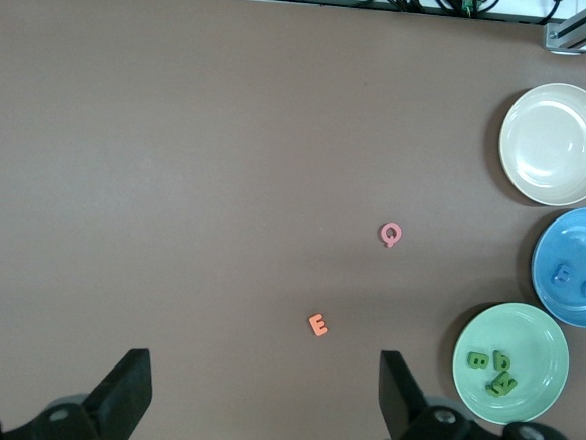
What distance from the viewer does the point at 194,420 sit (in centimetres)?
60.2

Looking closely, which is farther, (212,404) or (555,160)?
(555,160)

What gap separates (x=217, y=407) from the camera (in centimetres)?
60.5

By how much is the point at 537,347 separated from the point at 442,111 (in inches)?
16.80

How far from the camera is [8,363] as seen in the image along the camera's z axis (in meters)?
0.574

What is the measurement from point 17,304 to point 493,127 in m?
0.801

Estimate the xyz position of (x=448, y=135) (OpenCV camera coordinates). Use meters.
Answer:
(0.254, -0.138, 0.640)

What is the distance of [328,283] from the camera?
2.040ft

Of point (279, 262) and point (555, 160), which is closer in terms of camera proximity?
point (279, 262)

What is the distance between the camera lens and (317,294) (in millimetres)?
620

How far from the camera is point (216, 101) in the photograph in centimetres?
60.3

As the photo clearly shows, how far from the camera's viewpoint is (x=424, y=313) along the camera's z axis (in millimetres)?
638

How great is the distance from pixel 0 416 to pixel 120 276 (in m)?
0.273

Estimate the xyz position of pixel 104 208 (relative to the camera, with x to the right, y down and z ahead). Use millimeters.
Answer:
(-286, -17, 587)

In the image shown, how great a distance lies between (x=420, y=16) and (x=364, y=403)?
2.080ft

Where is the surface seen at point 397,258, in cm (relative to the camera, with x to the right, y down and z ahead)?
(16.9, 6.2, 63.3)

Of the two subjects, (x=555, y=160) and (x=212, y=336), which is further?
(x=555, y=160)

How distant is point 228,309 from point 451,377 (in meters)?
0.386

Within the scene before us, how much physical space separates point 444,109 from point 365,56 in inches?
6.05

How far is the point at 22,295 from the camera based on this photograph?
0.576 meters

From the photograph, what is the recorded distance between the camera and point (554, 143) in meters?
0.653
